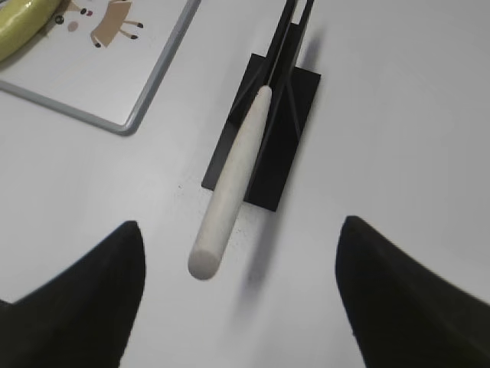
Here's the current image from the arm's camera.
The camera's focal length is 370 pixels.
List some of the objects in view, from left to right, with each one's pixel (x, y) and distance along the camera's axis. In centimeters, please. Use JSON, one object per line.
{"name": "yellow banana", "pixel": [20, 20], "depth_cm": 38.9}
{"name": "white tray", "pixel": [102, 64], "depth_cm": 40.1}
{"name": "white cylindrical rod", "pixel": [214, 232], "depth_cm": 21.6}
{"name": "black rectangular stand", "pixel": [288, 116], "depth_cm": 33.5}

